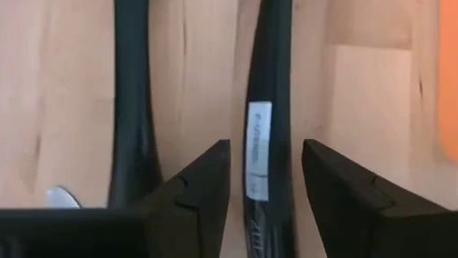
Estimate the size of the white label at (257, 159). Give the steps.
Physical size ≈ 3.8 cm
Endpoints: (256, 199), (259, 101)
Size in the image = sqrt((259 - 256)^2 + (199 - 101)^2) = 98 px
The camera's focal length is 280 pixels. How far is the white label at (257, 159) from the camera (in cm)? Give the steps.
Distance = focal length * physical size / size in the image = 280 * 3.8 / 98 = 10.9 cm
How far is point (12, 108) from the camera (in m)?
0.135
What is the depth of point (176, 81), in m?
0.139
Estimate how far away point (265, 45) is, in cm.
11.8
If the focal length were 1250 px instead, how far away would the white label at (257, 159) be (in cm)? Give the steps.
Distance = focal length * physical size / size in the image = 1250 * 3.8 / 98 = 48.5 cm
